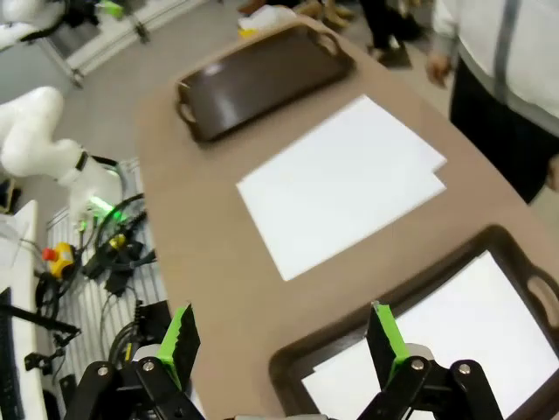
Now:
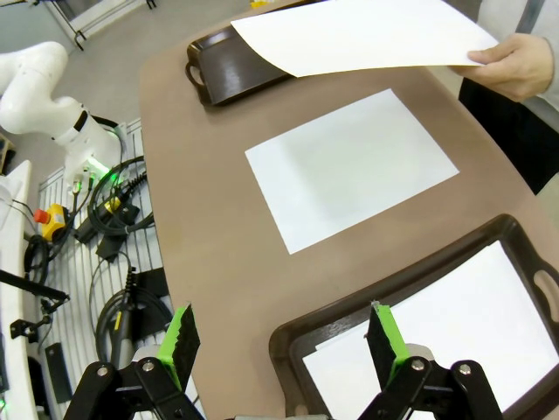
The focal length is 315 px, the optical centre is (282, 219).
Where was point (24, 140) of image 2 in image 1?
[29, 182]
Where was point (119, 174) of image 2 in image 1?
[122, 211]
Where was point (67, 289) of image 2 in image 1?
[79, 323]
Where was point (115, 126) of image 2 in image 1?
[116, 164]
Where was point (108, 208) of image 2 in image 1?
[114, 245]
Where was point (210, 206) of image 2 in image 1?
[208, 240]
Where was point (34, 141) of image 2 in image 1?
[38, 182]
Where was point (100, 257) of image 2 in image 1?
[108, 292]
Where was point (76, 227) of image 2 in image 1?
[84, 264]
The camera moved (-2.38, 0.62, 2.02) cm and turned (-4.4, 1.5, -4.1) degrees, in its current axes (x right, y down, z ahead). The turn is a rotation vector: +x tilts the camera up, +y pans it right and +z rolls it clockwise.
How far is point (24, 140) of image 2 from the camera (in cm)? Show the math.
Same point in image 1: (29, 182)
Lens distortion: too large to triangulate
Estimated depth ~ 248.3 cm
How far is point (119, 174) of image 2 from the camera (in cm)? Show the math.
Same point in image 1: (122, 211)
Lens distortion: too large to triangulate
Estimated depth ~ 77.0 cm
